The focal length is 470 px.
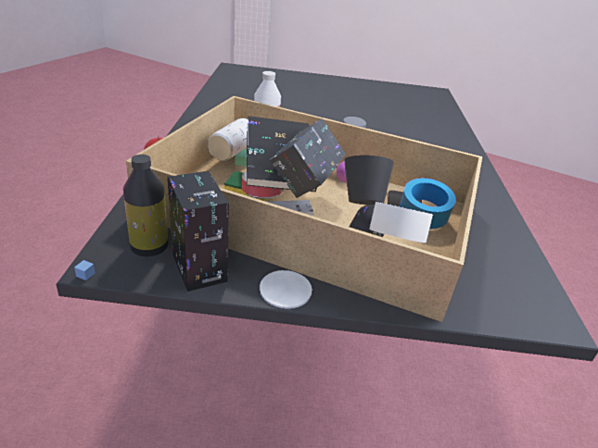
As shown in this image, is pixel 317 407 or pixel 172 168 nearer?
pixel 172 168

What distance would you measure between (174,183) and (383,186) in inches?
13.92

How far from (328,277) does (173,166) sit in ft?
1.39

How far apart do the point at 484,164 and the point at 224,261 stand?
2.662 feet

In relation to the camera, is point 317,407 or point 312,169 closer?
point 312,169

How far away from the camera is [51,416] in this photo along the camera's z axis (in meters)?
1.50

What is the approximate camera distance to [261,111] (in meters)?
1.15

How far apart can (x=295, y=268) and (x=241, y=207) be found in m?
0.14

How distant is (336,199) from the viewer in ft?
3.39

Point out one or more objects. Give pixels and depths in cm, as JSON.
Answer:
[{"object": "can", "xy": [228, 140], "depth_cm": 103.0}, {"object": "bottle", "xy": [146, 208], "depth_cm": 77.0}, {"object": "box", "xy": [198, 229], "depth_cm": 70.5}, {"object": "coaster", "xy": [286, 289], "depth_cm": 78.7}]

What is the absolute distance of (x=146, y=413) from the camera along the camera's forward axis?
1.54m

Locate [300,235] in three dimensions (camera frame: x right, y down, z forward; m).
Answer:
(0.003, 0.019, 0.785)

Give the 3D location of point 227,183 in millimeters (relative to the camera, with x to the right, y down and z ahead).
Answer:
(-148, -84, 980)

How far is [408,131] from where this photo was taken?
1382mm

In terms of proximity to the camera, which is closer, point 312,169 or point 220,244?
point 220,244

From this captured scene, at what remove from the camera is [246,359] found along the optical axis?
68.88 inches

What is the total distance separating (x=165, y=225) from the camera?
823 mm

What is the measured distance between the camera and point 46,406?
153.0 centimetres
